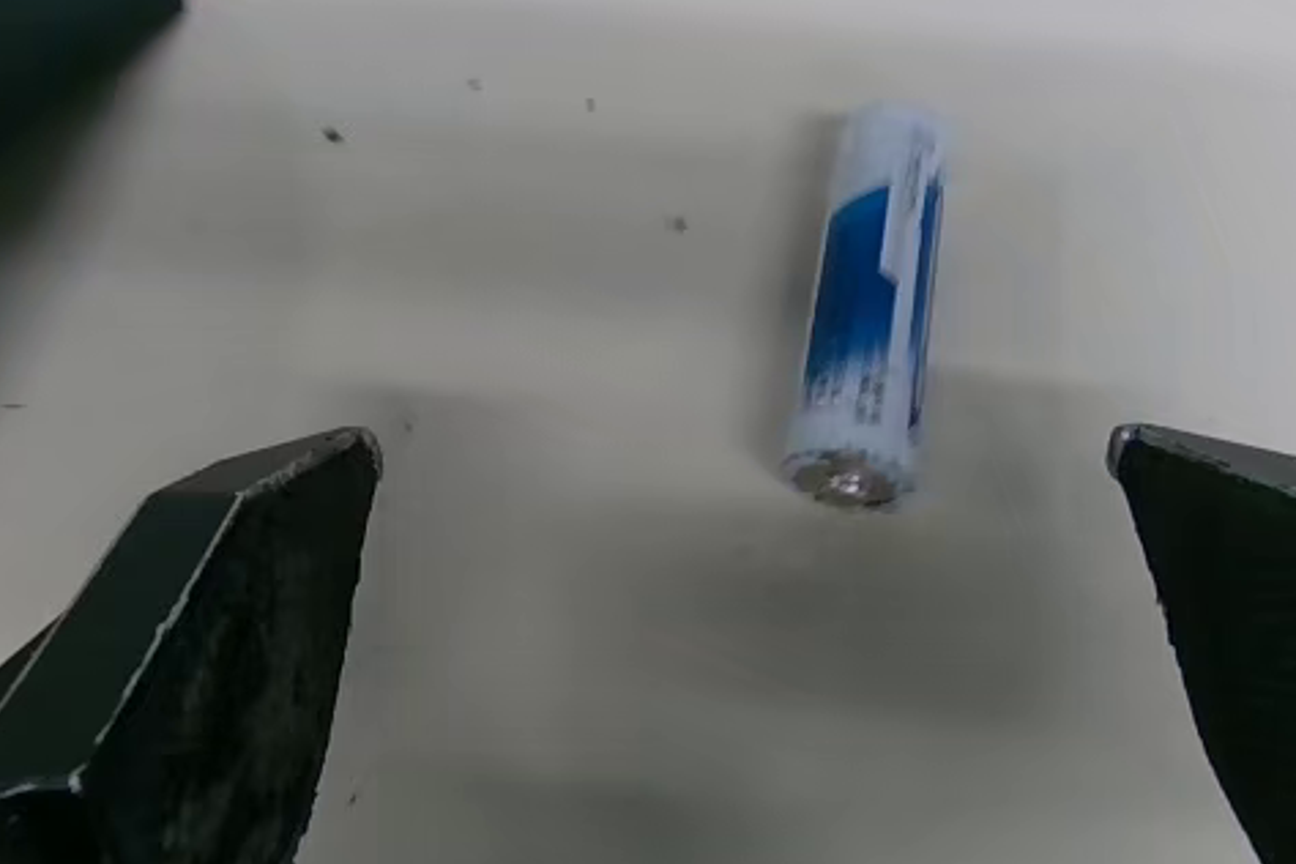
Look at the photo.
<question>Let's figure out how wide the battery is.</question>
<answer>1.2 centimetres.</answer>
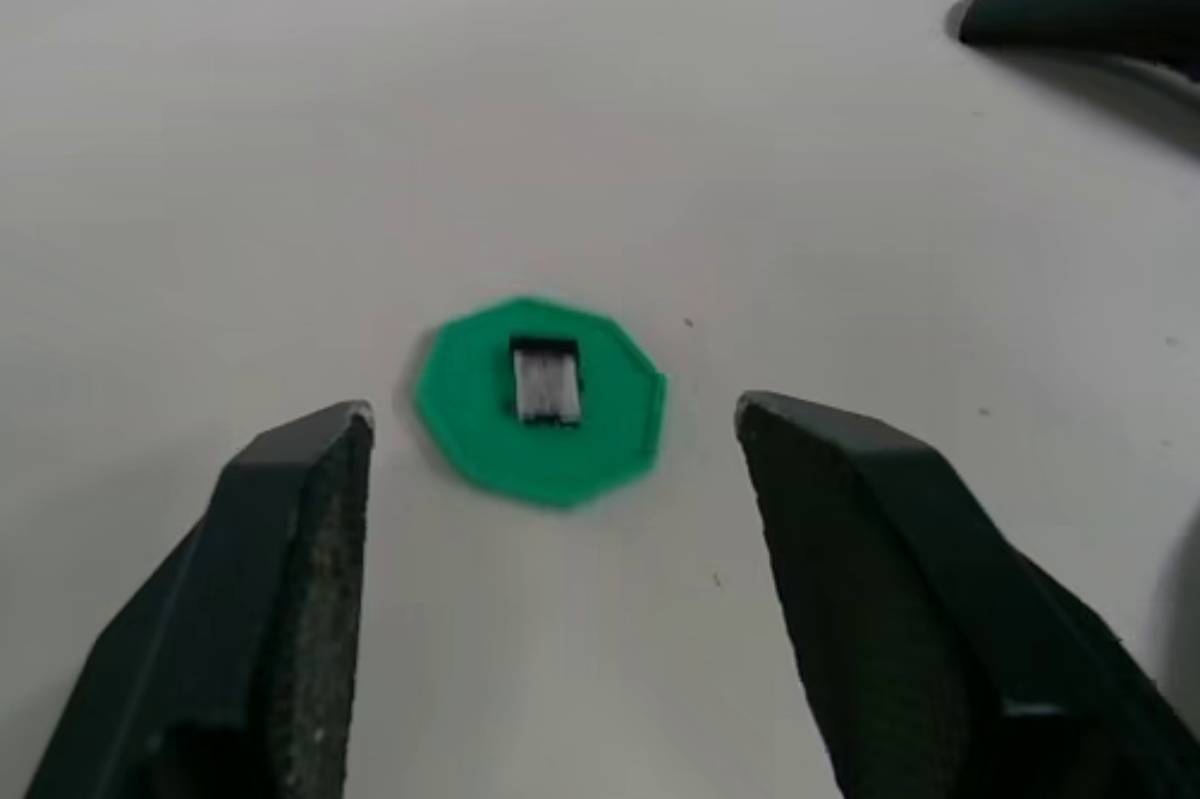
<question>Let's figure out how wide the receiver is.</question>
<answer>1.3 centimetres.</answer>
